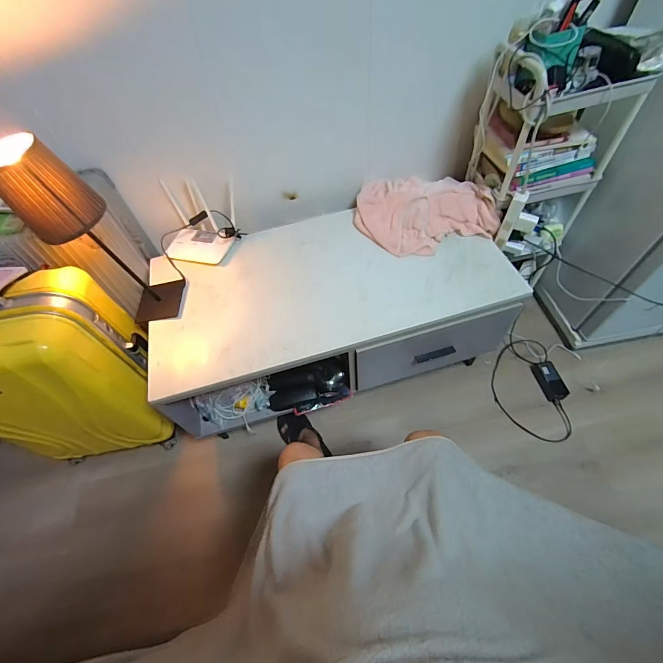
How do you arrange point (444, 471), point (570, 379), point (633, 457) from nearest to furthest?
point (444, 471)
point (633, 457)
point (570, 379)

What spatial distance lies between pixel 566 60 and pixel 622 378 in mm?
984

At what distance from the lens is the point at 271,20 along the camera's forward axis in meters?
0.853

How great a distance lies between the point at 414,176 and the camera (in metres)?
1.106

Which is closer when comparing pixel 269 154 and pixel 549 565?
pixel 549 565

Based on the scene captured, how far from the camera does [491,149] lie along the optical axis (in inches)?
40.80

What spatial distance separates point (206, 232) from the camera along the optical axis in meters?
1.104

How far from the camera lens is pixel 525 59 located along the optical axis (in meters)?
0.750

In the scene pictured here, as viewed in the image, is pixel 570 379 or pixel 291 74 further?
pixel 570 379

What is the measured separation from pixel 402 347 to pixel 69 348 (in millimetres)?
835

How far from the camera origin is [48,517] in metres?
1.088

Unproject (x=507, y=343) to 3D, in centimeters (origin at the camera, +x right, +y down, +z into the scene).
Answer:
(70.2, 4.7, 138.2)

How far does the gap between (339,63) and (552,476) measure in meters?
1.493

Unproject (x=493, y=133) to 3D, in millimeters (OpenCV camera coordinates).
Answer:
(478, -587, 1026)

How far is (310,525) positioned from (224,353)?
46.5 cm

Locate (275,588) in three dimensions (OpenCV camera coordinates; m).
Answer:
(-0.084, 0.388, 0.523)

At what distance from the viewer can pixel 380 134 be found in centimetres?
101.8

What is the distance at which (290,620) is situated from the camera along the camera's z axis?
0.393m

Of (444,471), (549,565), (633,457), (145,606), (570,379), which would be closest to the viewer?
(549,565)

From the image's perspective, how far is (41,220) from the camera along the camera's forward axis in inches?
25.05

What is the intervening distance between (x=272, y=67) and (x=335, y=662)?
3.793 feet

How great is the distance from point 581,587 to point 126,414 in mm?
995

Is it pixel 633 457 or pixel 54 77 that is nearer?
pixel 54 77
